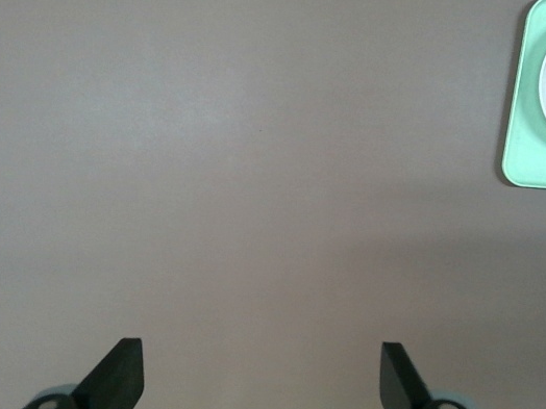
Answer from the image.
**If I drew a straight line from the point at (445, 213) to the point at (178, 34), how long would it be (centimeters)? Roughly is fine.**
Roughly 48 centimetres in a straight line.

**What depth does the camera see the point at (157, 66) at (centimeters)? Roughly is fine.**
The point at (157, 66) sits about 60 centimetres away.

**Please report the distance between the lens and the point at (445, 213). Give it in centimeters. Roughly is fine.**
Roughly 61 centimetres.

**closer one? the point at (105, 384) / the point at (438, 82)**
The point at (105, 384) is closer to the camera.

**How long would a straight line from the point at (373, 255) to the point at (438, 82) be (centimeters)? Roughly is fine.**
Looks like 27 centimetres.

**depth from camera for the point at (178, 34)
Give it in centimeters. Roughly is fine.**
Somewhere near 60 centimetres.

